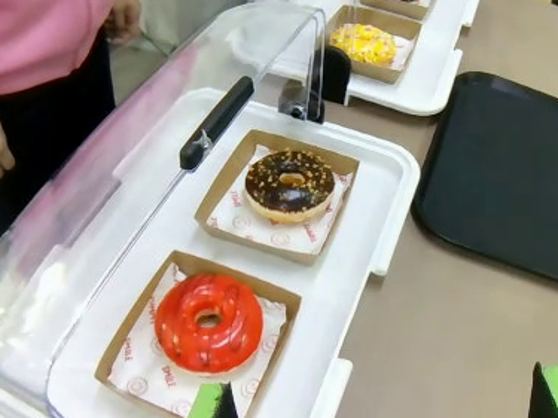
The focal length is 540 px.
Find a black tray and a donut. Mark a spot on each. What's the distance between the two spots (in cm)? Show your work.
Black tray: pixel (523, 179), depth ≈ 65.3 cm
Donut: pixel (209, 322), depth ≈ 44.7 cm
Difference across the image ≈ 36.9 cm
Depth difference = 65.3 − 44.7 = 20.6 cm
Total distance = √(difference across the image² + depth difference²) = √(36.9² + 20.6²) = 42.3 cm
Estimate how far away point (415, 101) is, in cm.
71.1
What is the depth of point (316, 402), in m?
0.415
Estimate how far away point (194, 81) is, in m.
0.421
